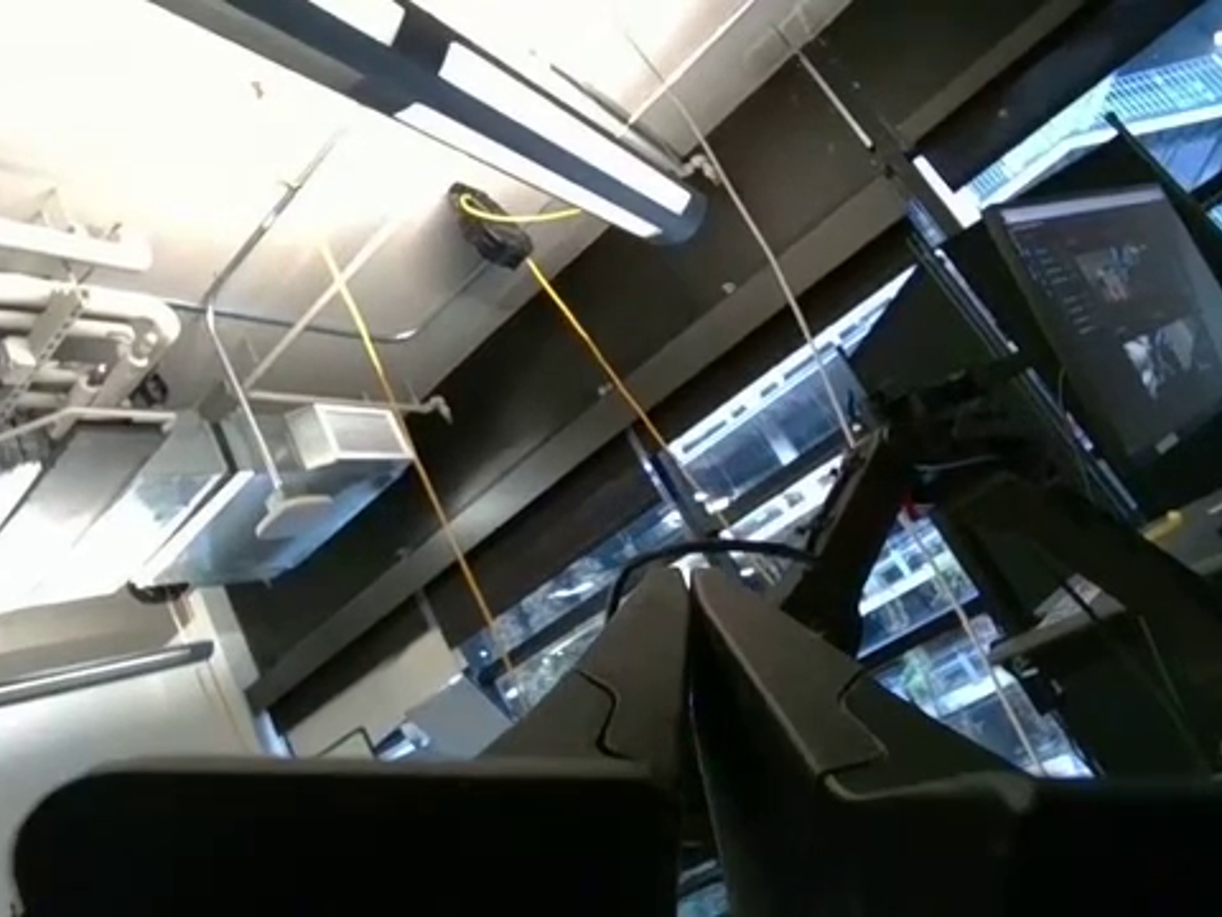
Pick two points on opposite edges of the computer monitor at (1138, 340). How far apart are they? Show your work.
Real size ~ 36.0 cm
Edges: (1058, 202), (1191, 430)
Size in pixels = sqrt((1191 - 1058)**2 + (430 - 202)**2) = 264 px
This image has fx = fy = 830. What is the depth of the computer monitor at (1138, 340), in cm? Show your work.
Depth = focal length * real size / size in pixels = 830 * 36.0 / 264 = 113.2 cm
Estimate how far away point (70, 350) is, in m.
2.92
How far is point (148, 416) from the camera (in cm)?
327.1
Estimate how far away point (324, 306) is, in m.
3.38
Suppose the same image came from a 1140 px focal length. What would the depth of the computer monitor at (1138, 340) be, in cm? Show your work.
Depth = focal length * real size / size in pixels = 1140 * 36.0 / 264 = 155.5 cm
